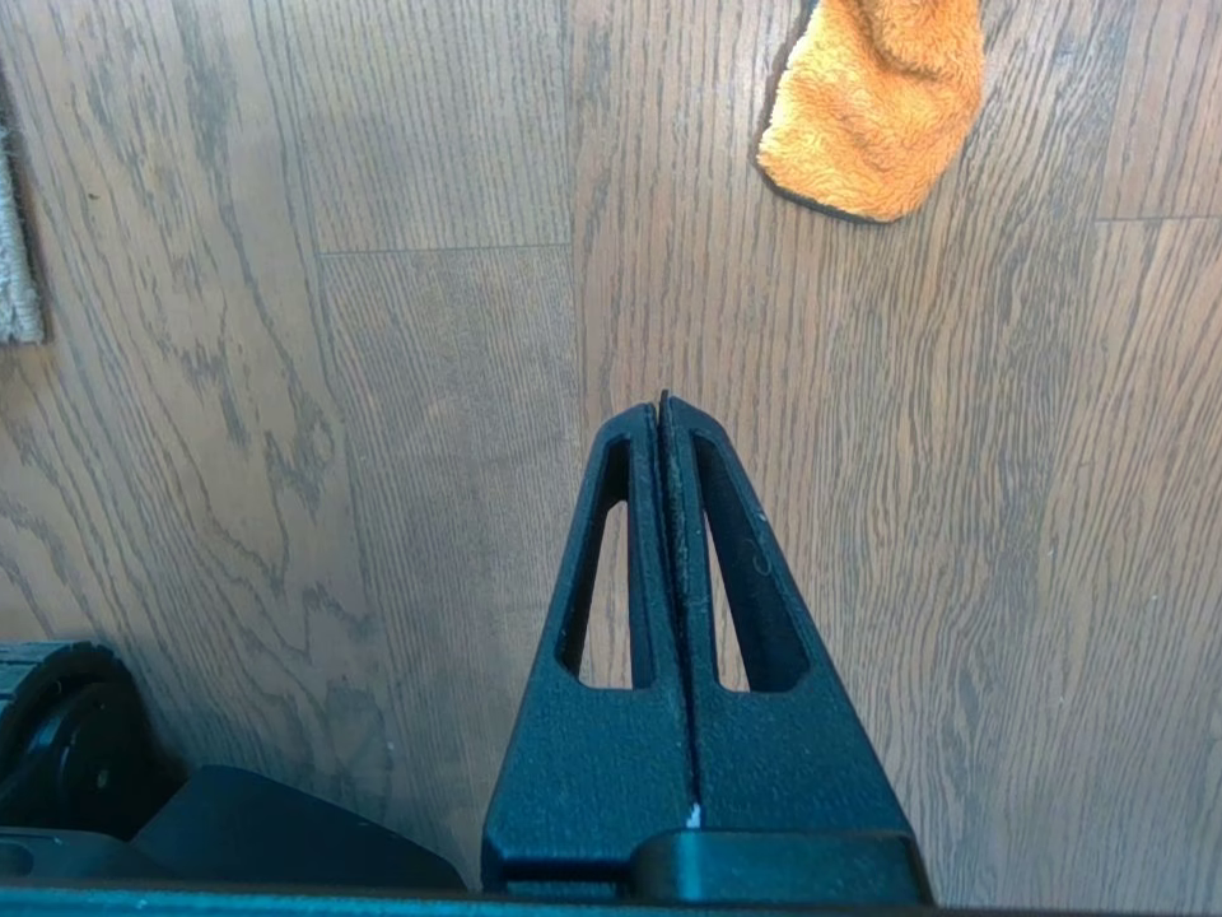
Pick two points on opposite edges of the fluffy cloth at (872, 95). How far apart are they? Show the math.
True size: about 8.4 cm
Edges: (785, 68), (970, 126)
Apparent size = sqrt((970 - 785)^2 + (126 - 68)^2) = 194 px
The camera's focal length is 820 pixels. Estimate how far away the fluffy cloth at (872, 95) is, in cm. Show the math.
Distance = focal length * true size / apparent size = 820 * 8.4 / 194 = 35.5 cm
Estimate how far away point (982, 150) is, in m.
0.38
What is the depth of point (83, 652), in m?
0.46
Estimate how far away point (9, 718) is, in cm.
39.9
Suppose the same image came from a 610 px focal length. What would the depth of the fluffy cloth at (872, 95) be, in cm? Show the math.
Distance = focal length * true size / apparent size = 610 * 8.4 / 194 = 26.4 cm
